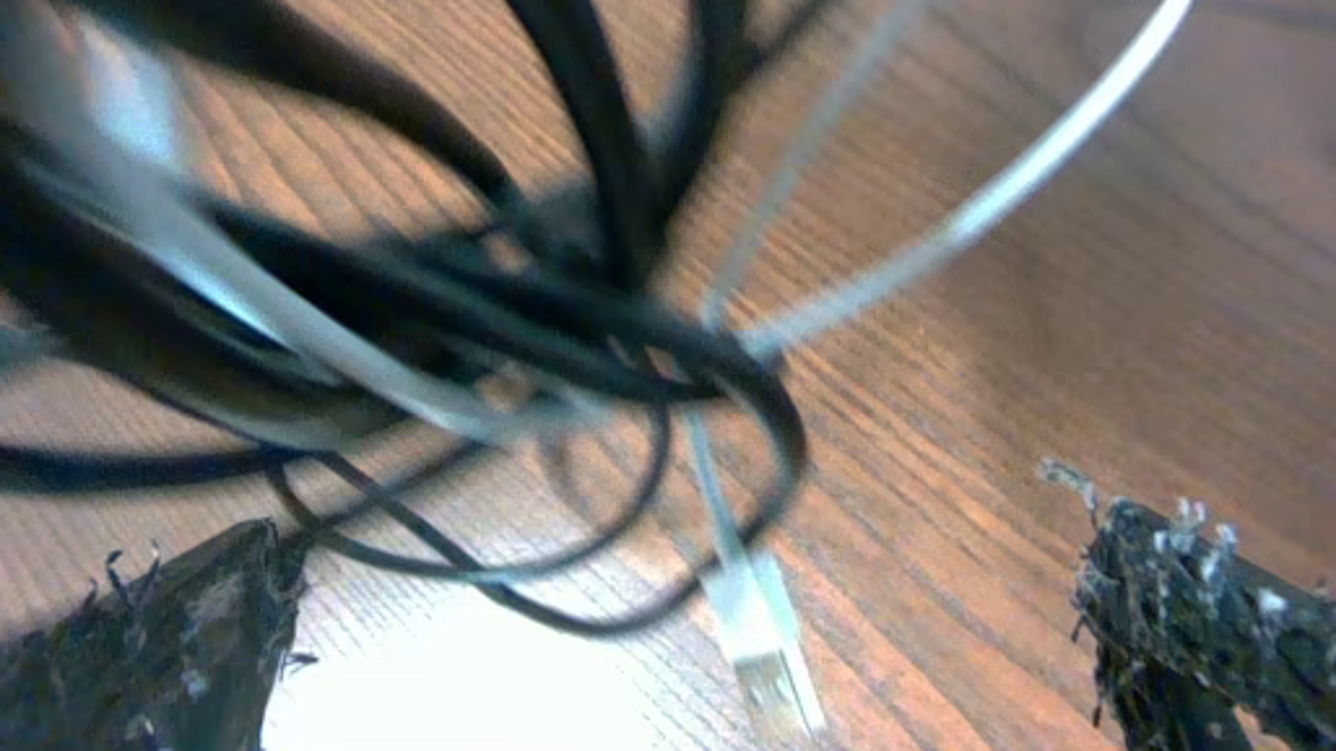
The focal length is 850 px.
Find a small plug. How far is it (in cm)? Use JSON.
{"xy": [744, 588], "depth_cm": 26.4}
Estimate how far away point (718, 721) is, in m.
0.254
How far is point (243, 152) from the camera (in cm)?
35.6
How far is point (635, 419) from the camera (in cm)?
28.7
